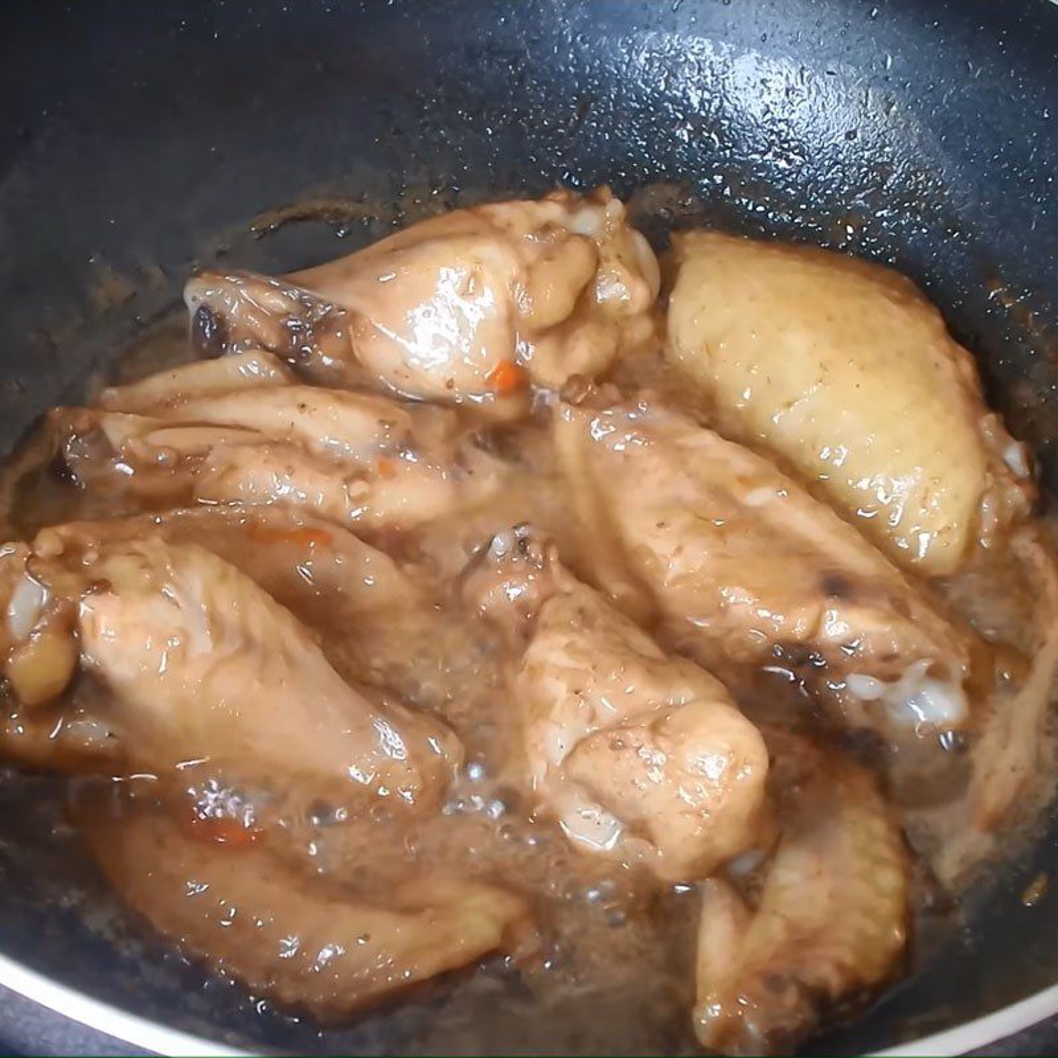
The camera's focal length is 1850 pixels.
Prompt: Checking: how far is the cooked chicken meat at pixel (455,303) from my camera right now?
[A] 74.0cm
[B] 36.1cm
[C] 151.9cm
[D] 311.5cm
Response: B

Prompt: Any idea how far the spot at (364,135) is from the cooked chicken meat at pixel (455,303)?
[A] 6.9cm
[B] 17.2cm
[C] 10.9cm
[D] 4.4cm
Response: A

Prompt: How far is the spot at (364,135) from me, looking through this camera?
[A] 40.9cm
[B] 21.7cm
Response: A

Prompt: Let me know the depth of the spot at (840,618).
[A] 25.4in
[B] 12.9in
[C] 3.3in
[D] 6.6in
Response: B

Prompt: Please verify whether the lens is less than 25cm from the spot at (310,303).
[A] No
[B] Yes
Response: A

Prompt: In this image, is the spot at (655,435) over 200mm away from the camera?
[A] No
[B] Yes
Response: B

